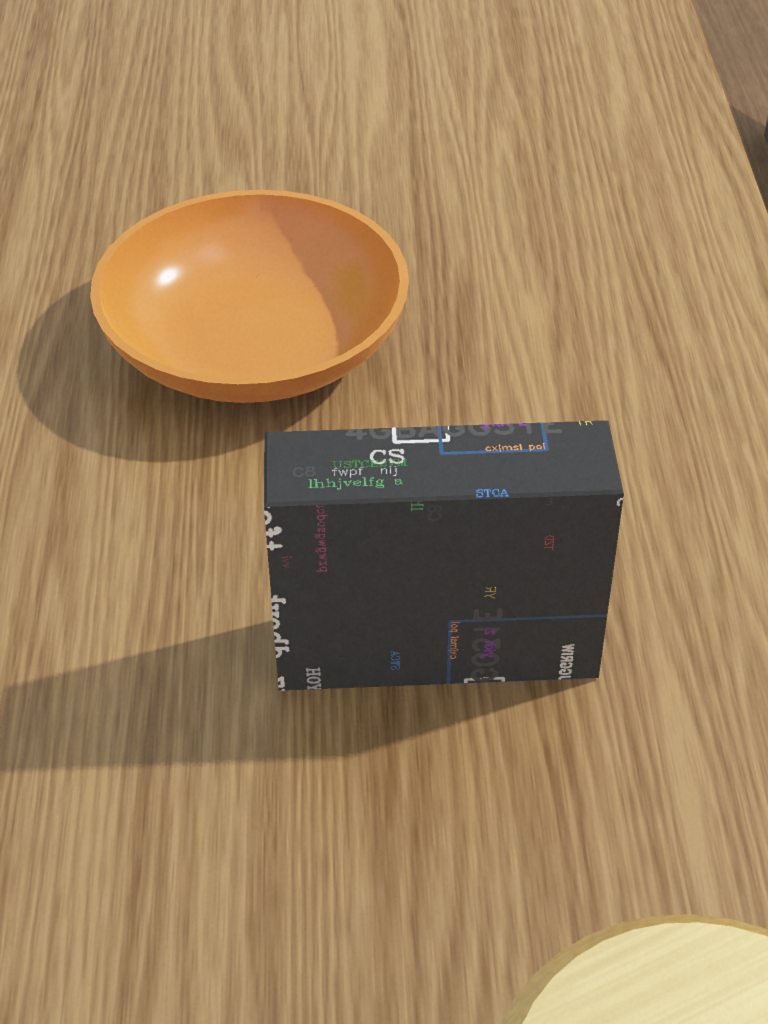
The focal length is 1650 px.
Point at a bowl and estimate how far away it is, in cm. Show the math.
Position in the image: (250, 294)
Edge pixels: (90, 296), (406, 296)
Size in pixels = 406 − 90 = 316 px
Real size ≈ 10.5 cm
Depth = focal length × real size ÷ size in pixels = 1650 × 10.5 ÷ 316 = 54.8 cm
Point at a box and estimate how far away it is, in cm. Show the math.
Position in the image: (440, 553)
Edge pixels: (268, 561), (616, 548)
Size in pixels = √((616 − 268)² + (561 − 548)²) = 348 px
Real size ≈ 9.0 cm
Depth = focal length × real size ÷ size in pixels = 1650 × 9.0 ÷ 348 = 42.7 cm
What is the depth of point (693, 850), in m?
0.424
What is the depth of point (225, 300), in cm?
58.1
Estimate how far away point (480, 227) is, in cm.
61.7
